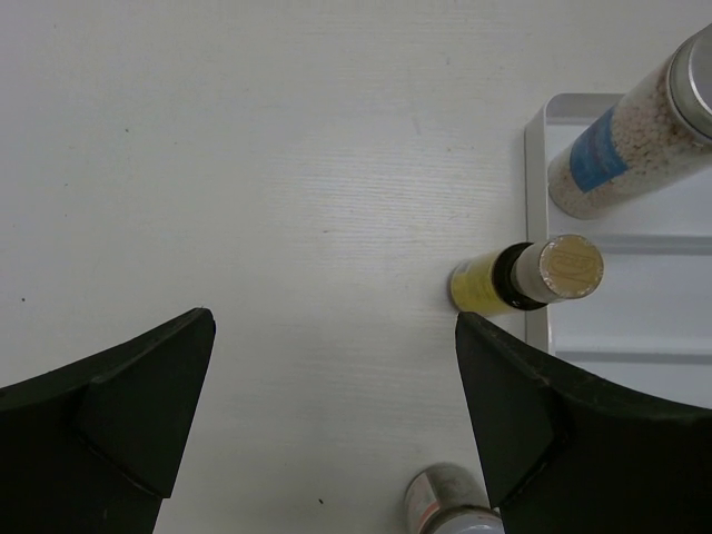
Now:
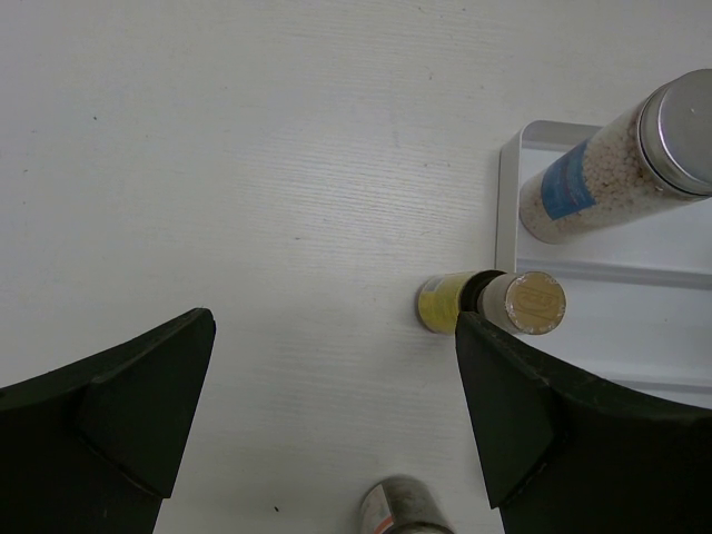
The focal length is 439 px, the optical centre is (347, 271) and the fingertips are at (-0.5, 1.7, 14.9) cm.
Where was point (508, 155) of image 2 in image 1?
[533, 132]
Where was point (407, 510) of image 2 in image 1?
[453, 494]
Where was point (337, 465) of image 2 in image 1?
[379, 455]
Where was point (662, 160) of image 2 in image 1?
[697, 113]
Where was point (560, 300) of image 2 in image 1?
[597, 263]
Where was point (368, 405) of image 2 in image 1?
[407, 393]
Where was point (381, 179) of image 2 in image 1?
[405, 167]
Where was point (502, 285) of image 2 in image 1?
[535, 252]
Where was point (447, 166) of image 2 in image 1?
[471, 149]
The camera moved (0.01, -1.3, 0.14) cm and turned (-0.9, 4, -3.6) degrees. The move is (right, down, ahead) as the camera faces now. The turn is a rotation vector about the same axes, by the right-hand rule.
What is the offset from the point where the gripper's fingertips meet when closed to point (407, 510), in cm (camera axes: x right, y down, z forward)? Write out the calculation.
Same point in image 1: (453, 494)
Lens distortion: small
With the camera's turn undone = (453, 494) rotated by (0.9, -4, 3.6) degrees = (407, 488)
Parallax in y = 488 - 510 = -22 px
Pixels from centre = 488 - 271 = 217 px
Depth = (focal length * move down - pixels from centre * move ahead) / parallax = (439 * (-1.3) - 217 * 0.14) / (-22) = (-570.7 - 30.38) / (-22) = -601.08 / (-22) = 27.3 cm
Right of the camera: about 3.8 cm
Down from the camera: about 15.0 cm
From the fingertips = (right, down, depth) - fingertips = (3.8, 15.0, 27.3) - (-0.5, 1.7, 14.9) = (4.3, 13.3, 12.4) cm
Would the fingertips close on that exact spot? no
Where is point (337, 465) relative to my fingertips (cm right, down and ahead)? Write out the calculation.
Same point in image 1: (379, 455)
Lens distortion: small
With the camera's turn undone = (379, 455) rotated by (0.9, -4, 3.6) degrees = (337, 447)
Parallax in y = 447 - 465 = -18 px
Pixels from centre = 447 - 271 = 176 px
Depth = (focal length * move down - pixels from centre * move ahead) / parallax = (439 * (-1.3) - 176 * 0.14) / (-18) = (-570.7 - 24.64) / (-18) = -595.34 / (-18) = 33.1 cm
Right of the camera: about -0.8 cm
Down from the camera: about 14.8 cm
From the fingertips = (right, down, depth) - fingertips = (-0.8, 14.8, 33.1) - (-0.5, 1.7, 14.9) = (-0.3, 13.1, 18.2) cm
Would the fingertips close on that exact spot? no
